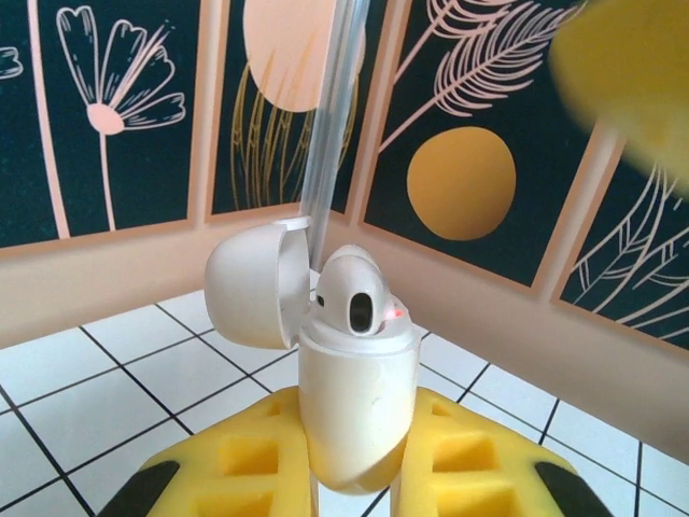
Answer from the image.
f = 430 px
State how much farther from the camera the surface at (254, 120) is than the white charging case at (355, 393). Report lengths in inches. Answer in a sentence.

With the white charging case at (355, 393) set to zero depth, the surface at (254, 120) sits at 22.9 inches.

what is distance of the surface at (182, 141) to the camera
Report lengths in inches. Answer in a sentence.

The z-distance from the camera to the surface at (182, 141) is 22.1 inches.

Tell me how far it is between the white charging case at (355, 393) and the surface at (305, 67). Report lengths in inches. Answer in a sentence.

Going straight from the white charging case at (355, 393) to the surface at (305, 67) covers 28.1 inches.

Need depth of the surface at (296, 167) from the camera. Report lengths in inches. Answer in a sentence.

From the viewpoint of this photo, the surface at (296, 167) is 30.2 inches away.

